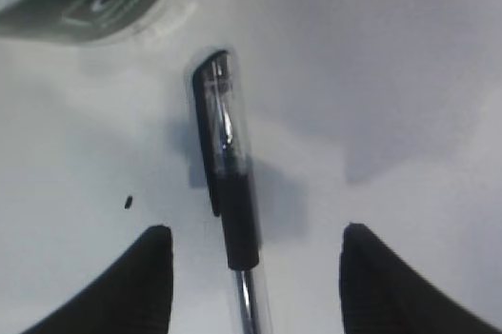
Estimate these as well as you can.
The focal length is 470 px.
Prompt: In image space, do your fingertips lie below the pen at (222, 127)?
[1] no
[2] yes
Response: 2

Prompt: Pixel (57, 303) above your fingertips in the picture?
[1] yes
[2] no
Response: 2

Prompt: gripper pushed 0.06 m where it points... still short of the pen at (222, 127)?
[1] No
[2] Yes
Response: 1

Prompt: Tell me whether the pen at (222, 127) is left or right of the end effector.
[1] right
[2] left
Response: 2

